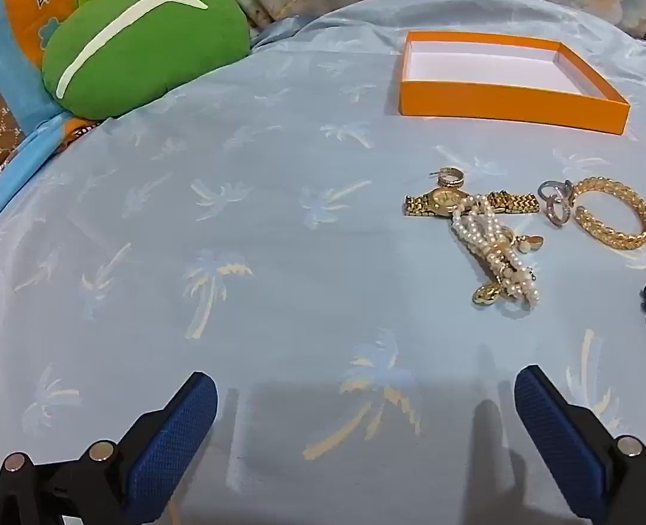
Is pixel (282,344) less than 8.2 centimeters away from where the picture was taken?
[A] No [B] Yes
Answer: [A] No
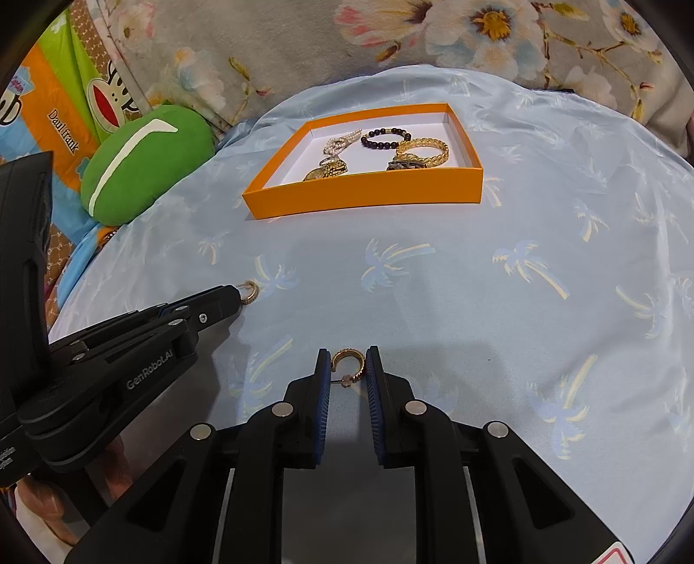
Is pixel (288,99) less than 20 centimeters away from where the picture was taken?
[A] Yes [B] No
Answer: [B] No
